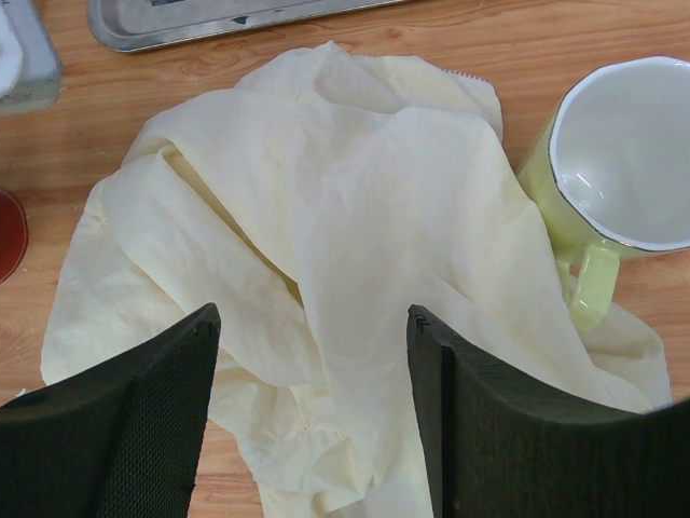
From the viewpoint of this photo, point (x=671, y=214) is 22.7 centimeters away.
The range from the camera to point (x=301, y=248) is 21.5 centimeters.
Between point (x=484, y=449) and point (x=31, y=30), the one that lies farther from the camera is point (x=31, y=30).
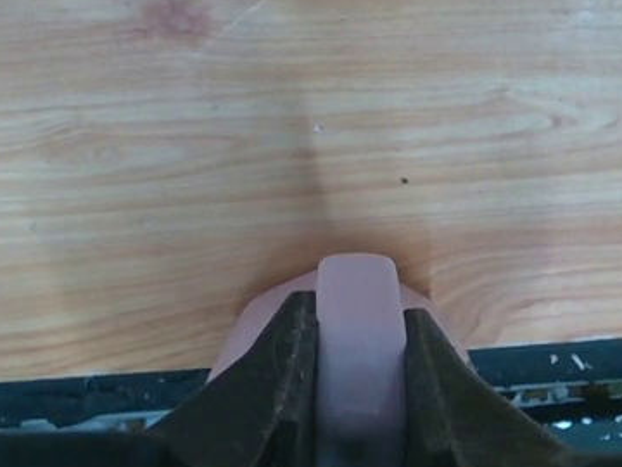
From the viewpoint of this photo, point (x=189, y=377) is 25.5 centimeters away.
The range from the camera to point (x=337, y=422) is 11.2 centimeters.
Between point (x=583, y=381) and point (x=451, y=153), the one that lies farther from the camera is point (x=583, y=381).
